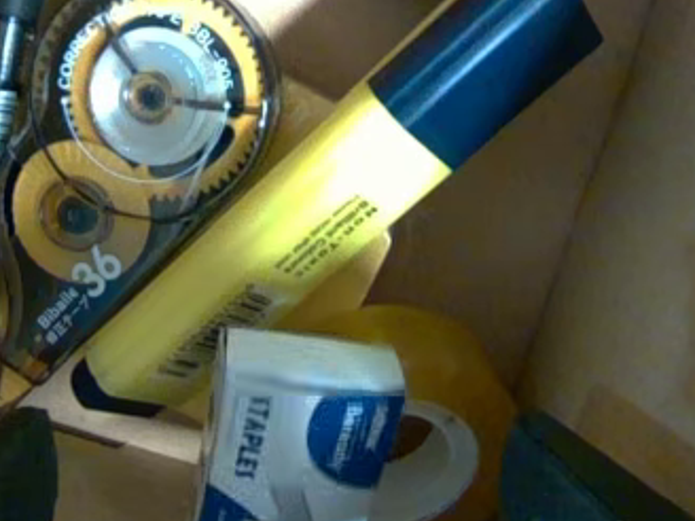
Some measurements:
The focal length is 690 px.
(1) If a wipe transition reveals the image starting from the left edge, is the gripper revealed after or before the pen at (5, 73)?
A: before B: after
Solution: B
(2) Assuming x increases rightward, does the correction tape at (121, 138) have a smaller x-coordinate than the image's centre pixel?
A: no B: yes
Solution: B
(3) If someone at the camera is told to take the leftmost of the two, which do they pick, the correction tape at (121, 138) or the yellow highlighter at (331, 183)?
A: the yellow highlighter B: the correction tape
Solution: B
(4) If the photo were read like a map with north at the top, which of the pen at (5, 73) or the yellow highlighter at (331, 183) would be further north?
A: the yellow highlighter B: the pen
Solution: B
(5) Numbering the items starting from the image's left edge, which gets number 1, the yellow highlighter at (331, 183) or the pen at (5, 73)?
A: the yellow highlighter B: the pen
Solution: B
